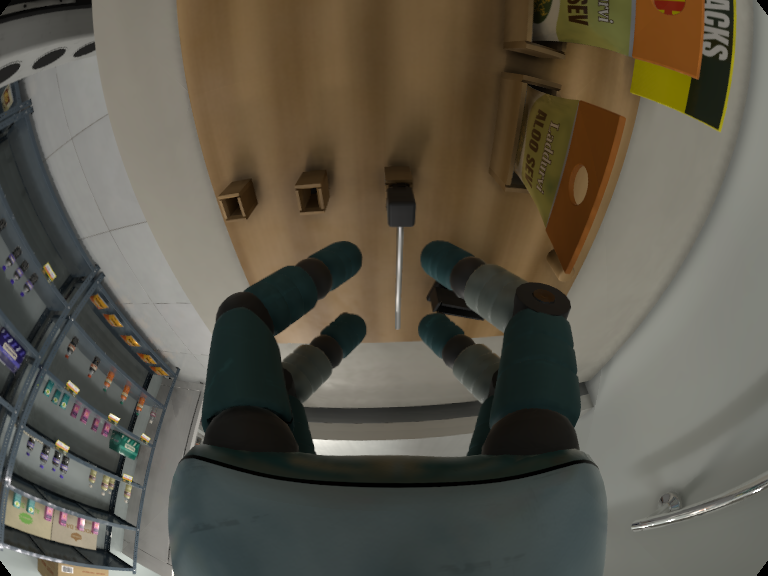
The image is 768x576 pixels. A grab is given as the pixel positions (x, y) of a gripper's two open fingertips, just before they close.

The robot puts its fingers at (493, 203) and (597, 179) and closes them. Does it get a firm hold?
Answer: Yes

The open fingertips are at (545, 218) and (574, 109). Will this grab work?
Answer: No

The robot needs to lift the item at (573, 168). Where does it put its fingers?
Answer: [[533, 244], [583, 75]]

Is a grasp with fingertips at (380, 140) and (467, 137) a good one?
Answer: No

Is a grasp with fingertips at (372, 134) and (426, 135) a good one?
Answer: No

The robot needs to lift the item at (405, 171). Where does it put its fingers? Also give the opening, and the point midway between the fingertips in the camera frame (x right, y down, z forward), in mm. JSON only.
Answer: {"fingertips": [[365, 187], [429, 187]], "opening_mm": 37, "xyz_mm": [8, -58, 157]}

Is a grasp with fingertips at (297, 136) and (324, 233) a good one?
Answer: Yes

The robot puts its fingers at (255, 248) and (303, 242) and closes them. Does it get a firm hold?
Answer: No

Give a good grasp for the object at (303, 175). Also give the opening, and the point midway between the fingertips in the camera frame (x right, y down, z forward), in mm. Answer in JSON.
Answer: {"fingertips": [[285, 190], [345, 185]], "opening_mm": 38, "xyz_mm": [-42, -61, 162]}

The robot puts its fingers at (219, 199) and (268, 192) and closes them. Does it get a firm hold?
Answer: Yes

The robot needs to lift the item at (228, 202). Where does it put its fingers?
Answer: [[218, 216], [273, 174]]

